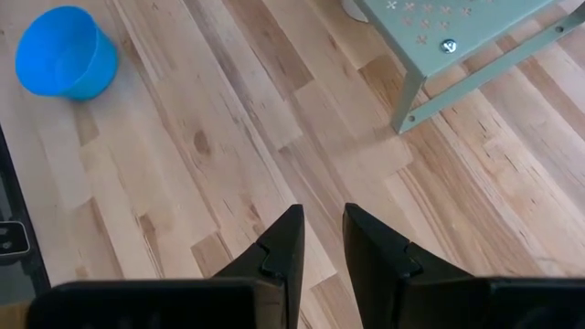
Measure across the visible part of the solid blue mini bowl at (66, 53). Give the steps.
Real size ~ 12.1 cm
Edge pixels: (18, 46), (117, 58)
Apparent size = sqrt((117 - 18)**2 + (58 - 46)**2) = 100 px
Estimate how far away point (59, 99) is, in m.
0.410
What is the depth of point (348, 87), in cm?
33.3
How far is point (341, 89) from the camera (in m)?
0.334
